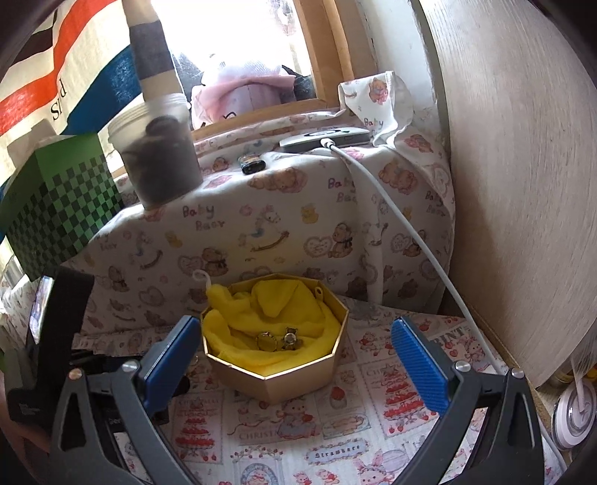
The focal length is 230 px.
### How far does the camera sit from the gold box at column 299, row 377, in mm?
139

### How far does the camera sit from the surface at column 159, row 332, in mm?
244

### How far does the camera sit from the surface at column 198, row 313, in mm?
253

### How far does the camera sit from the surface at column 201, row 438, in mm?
128

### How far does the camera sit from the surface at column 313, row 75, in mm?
274

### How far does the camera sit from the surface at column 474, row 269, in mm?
186

